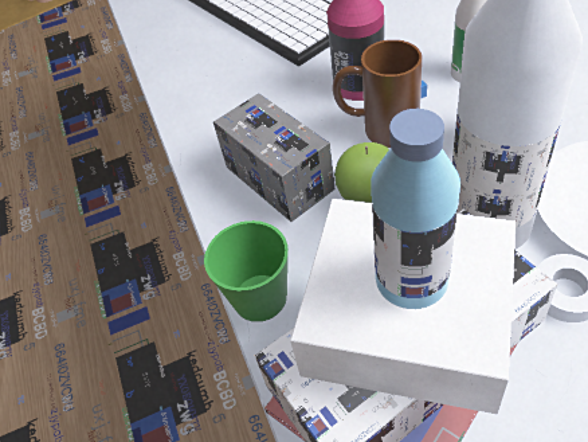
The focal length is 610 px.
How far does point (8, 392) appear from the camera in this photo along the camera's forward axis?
1.309 metres

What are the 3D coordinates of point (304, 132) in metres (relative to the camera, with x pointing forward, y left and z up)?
(0.652, -0.011, 0.095)

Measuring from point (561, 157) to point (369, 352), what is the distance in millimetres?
372

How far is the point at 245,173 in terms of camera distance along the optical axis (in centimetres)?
70.1

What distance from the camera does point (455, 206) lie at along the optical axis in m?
0.367

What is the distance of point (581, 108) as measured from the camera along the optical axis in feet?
2.389

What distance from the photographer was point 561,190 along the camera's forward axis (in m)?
0.645

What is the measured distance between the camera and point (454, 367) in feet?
1.337

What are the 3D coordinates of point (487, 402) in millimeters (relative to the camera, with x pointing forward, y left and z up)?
(432, -137, -127)

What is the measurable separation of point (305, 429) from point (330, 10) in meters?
0.475

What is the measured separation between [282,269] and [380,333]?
142 millimetres

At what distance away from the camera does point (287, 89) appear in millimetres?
819

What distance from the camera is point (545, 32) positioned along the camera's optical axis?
424mm

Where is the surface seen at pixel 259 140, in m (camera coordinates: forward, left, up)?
(0.653, 0.036, 0.087)

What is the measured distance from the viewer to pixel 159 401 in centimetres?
125.3

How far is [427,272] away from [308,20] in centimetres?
58.8
